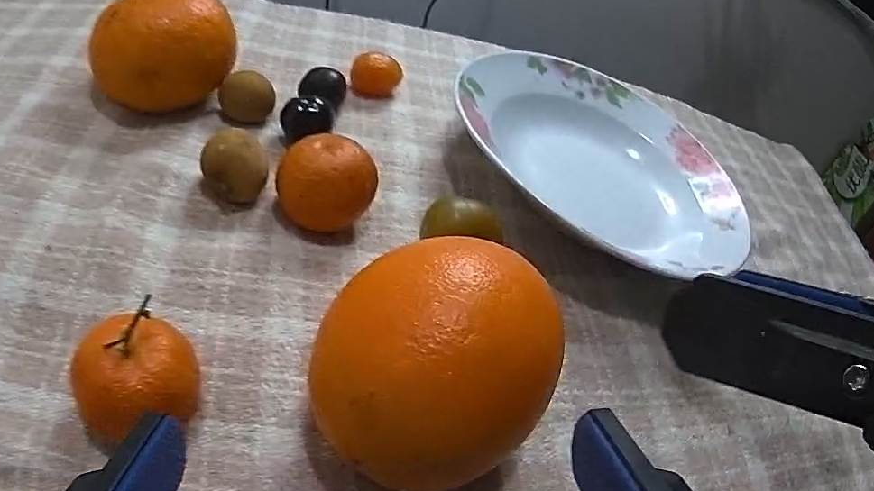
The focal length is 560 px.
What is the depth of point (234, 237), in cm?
20.5
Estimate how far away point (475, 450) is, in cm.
13.0
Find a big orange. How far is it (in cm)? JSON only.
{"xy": [436, 364], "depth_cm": 12.3}
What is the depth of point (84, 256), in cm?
17.9
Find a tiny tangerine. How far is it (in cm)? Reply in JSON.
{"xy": [374, 74], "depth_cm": 28.7}
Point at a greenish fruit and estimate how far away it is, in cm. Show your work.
Location: (460, 218)
Opposite edges: (423, 216), (503, 221)
Size in the image = sqrt((503 - 423)^2 + (221 - 216)^2) = 80 px
True size ≈ 3.1 cm
Distance from the camera = focal length * true size / size in the image = 560 * 3.1 / 80 = 21.7 cm
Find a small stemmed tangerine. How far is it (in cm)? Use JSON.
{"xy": [135, 367], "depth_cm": 13.0}
